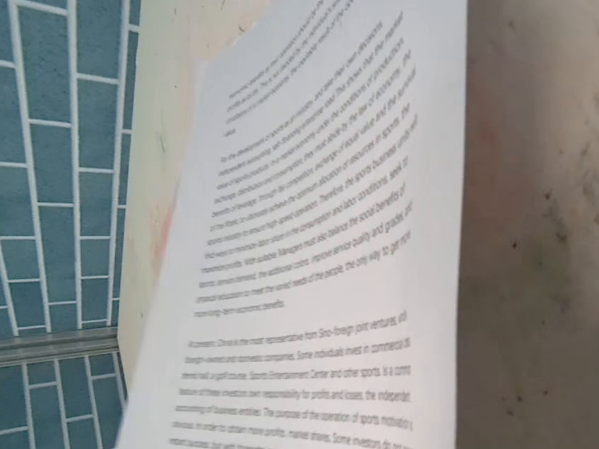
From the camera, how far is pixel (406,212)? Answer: Around 131 millimeters
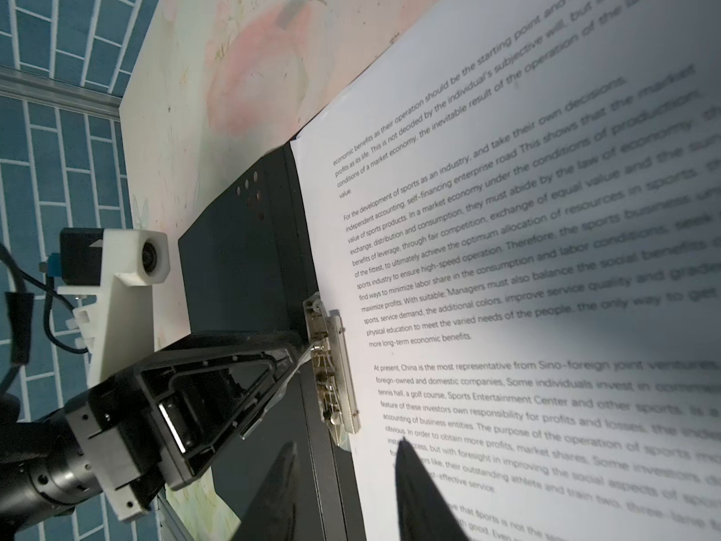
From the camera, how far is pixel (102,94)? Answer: Around 563 millimeters
